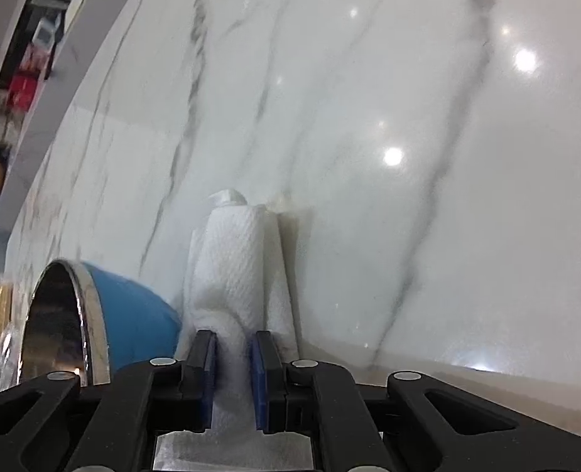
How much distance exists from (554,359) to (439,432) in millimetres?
49

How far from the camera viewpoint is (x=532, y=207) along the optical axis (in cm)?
10.9

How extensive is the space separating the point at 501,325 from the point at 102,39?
5.369 feet

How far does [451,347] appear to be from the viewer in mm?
120

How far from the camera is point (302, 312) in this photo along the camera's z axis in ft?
0.54

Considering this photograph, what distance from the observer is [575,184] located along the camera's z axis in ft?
0.33

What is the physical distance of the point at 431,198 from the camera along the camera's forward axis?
0.439 ft

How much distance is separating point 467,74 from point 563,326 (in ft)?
0.25

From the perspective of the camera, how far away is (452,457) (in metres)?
0.06

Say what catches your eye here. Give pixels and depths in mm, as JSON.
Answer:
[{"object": "bowl", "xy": [122, 317], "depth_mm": 145}, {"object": "folded white paper towel", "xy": [241, 273], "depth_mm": 144}]

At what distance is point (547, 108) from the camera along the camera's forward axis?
10.8 centimetres

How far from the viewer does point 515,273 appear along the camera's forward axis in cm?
11.0

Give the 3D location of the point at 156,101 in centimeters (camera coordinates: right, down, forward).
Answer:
(-9.2, -9.4, 31.2)

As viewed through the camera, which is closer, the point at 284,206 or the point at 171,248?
the point at 284,206

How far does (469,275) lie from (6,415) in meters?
0.11

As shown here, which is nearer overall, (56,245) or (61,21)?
(56,245)

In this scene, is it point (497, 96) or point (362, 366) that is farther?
point (362, 366)

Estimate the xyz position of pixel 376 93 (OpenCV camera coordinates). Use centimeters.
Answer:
(3.1, -4.9, 15.7)
